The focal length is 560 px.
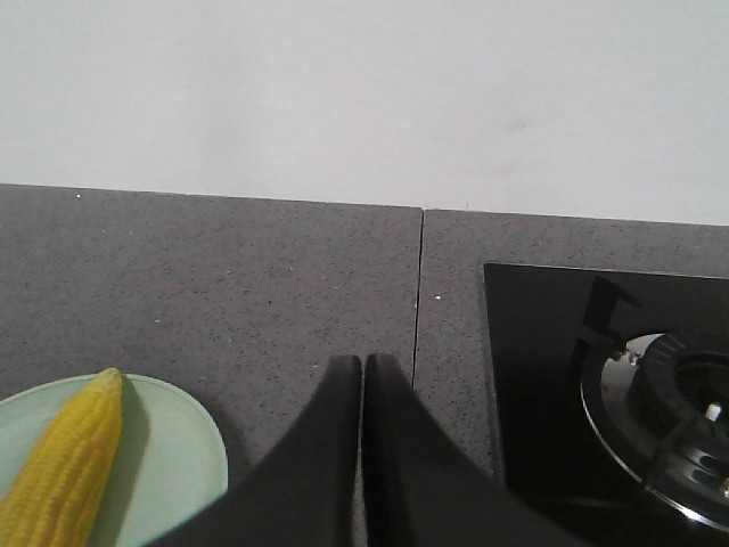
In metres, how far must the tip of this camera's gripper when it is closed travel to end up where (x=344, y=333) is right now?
0.356

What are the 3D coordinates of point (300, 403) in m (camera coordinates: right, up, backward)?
(-0.047, -0.110, -0.412)

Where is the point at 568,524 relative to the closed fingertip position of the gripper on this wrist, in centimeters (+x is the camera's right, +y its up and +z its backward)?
(11.9, -12.9, -21.3)

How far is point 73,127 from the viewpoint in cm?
63.2

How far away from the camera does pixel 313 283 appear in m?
0.528

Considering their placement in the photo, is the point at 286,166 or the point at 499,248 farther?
the point at 286,166

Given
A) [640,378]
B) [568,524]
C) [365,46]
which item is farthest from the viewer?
[365,46]

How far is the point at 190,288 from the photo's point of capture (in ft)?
1.710

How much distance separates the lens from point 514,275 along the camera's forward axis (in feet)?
1.740

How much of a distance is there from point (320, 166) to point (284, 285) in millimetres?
163

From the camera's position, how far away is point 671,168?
58.4 centimetres

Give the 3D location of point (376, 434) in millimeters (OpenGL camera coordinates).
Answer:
(2, -29, -92)

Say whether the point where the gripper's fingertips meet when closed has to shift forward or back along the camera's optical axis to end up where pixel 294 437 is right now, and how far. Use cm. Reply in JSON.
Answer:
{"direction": "back", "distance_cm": 3.7}

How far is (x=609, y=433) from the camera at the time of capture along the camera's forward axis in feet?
1.240

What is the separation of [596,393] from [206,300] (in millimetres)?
328

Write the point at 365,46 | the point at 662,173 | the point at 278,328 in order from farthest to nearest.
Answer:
the point at 662,173
the point at 365,46
the point at 278,328

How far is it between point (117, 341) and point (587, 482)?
0.365 m

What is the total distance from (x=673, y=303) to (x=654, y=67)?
219mm

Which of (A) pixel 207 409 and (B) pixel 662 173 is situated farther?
(B) pixel 662 173

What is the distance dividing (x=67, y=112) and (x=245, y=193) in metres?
0.206

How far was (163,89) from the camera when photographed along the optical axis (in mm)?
595

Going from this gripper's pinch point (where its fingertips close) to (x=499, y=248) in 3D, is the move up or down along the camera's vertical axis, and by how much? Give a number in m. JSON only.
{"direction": "up", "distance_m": 0.034}

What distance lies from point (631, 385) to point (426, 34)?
35.2 cm

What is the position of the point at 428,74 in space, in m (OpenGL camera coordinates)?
(0.063, 0.175, -0.555)

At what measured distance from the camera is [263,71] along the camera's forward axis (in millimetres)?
571

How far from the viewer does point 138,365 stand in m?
0.443

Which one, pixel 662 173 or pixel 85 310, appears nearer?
pixel 85 310
